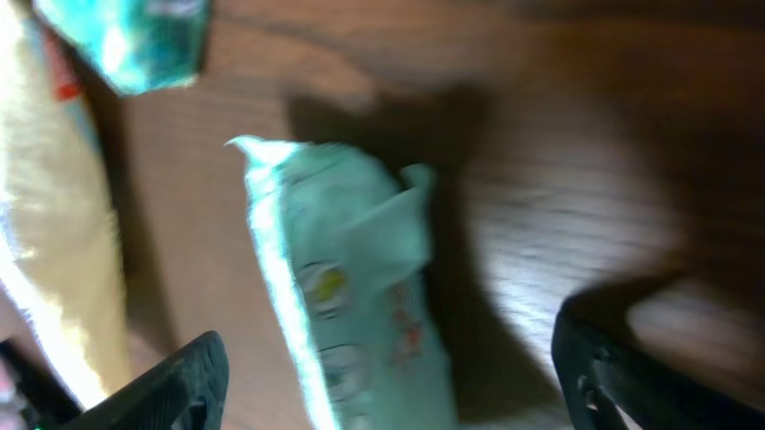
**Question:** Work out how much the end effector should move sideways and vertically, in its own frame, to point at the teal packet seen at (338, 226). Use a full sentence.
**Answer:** The alignment correction needed for the teal packet seen at (338, 226) in the end effector's frame is 9 mm to the left and 32 mm up.

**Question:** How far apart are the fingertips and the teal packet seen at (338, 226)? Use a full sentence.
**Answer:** The gap between the jaw tips and the teal packet seen at (338, 226) is about 34 mm.

